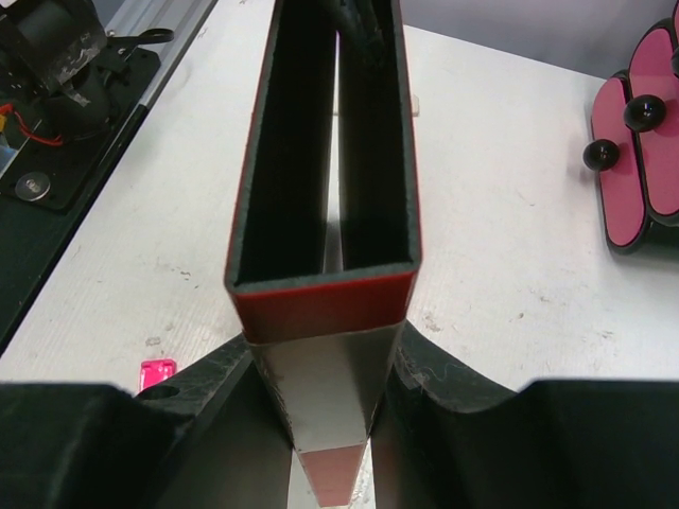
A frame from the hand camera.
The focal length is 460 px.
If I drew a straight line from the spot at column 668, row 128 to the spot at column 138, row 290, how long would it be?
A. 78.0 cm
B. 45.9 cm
B.
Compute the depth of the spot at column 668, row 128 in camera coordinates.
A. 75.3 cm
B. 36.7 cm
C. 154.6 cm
B.
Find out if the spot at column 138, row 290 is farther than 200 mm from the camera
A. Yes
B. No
A.
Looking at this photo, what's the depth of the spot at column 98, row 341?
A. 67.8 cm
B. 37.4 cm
B.
